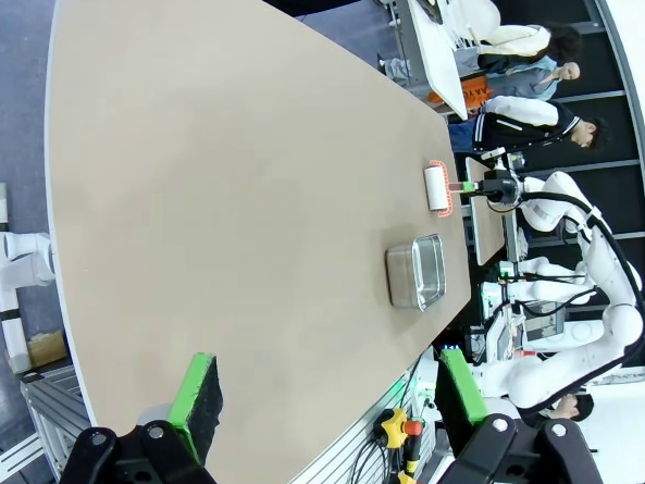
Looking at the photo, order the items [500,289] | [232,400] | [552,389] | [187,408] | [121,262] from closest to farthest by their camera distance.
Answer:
[187,408] < [121,262] < [232,400] < [552,389] < [500,289]

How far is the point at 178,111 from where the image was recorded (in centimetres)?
33.5

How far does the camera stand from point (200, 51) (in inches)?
14.21

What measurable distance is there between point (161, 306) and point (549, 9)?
5.413 m

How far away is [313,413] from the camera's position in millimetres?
456

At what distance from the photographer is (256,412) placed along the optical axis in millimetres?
375

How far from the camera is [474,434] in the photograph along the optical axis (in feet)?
0.322

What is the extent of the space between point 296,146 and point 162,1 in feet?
0.790

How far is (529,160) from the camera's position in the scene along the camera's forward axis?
4185 millimetres

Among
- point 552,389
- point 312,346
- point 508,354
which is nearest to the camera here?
point 312,346

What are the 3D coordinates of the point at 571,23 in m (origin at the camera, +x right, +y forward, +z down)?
(3.034, 3.616, -2.696)

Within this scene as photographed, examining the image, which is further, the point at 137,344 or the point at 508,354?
the point at 508,354

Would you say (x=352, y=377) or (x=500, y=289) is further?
(x=500, y=289)

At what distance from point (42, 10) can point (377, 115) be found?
3.756ft

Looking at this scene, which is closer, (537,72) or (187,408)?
(187,408)

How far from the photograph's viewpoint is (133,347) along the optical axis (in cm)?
27.3

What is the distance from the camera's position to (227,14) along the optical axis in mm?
396

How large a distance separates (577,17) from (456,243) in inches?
180.59

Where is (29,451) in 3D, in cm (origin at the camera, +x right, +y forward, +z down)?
(-77.6, 72.8, 54.9)

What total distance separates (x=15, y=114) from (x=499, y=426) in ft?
4.163

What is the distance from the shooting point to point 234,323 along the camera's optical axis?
0.368m

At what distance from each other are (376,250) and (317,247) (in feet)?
0.585

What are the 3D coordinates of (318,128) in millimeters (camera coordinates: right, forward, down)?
(-6, 534, -157)
